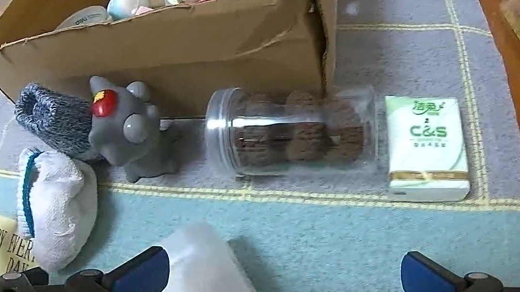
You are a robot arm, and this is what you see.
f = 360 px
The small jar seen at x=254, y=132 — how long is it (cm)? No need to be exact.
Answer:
9 cm
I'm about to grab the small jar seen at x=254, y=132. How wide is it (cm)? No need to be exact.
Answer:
5 cm
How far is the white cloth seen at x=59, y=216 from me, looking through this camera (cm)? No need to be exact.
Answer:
19 cm
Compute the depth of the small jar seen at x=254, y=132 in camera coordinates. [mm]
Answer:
189 mm
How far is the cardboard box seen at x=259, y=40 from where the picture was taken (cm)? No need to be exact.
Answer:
17 cm
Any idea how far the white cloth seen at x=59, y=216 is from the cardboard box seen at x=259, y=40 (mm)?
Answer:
158 mm
